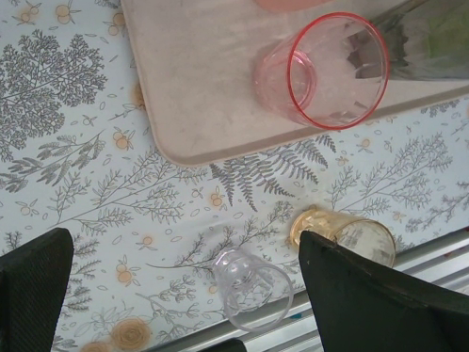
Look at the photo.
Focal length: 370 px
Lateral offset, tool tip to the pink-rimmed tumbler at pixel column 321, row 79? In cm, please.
right by 13.1
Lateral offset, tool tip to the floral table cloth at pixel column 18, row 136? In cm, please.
left by 14.6
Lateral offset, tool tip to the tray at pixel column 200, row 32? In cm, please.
right by 1.3
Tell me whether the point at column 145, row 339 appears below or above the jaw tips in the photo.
below
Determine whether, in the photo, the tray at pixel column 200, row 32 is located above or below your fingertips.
above
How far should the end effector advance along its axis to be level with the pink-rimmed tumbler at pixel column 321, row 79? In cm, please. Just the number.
23.0
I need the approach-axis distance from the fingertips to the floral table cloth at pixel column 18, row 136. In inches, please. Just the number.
6.3
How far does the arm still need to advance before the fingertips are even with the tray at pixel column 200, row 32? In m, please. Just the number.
0.241
